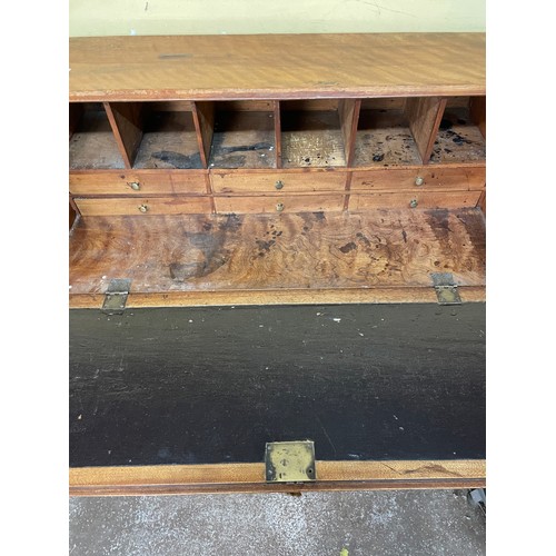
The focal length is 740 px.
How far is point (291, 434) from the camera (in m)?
1.236
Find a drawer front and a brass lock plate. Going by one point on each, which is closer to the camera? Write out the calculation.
Drawer front: pixel (138, 182), depth ≈ 148.0 cm
Brass lock plate: pixel (290, 462), depth ≈ 120.9 cm
Comparison: 120.9 < 148.0
Closer to the camera: brass lock plate
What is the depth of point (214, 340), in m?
1.354
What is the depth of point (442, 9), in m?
1.487
